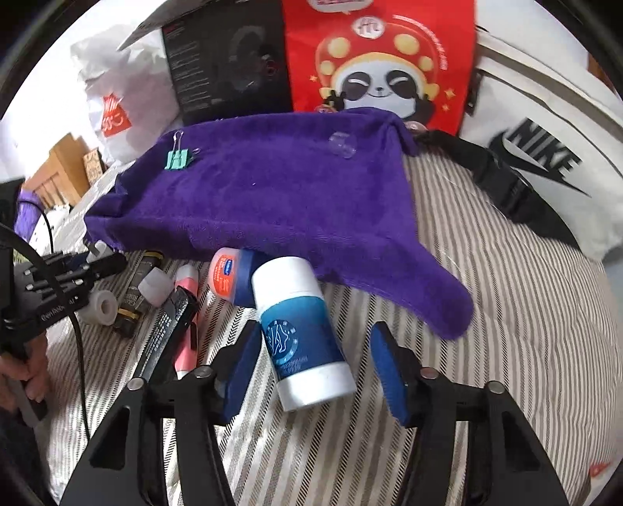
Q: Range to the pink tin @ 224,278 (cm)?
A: 13.7
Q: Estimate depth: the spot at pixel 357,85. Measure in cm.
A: 22.6
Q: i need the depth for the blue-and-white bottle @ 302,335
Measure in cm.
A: 10.0
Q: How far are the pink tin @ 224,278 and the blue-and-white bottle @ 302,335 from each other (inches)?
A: 2.6
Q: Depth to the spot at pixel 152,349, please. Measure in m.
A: 0.110
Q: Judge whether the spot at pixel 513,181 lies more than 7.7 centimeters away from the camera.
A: Yes.
